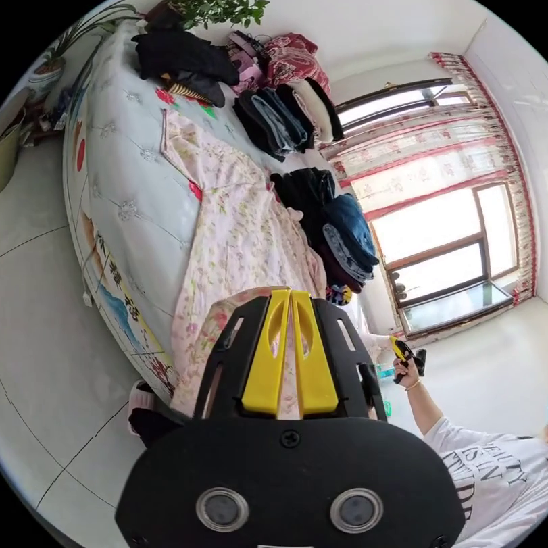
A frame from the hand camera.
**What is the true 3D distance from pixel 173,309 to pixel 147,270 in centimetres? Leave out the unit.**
6.7

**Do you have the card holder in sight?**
no

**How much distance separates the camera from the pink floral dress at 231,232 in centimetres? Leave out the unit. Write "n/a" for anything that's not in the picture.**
39.3

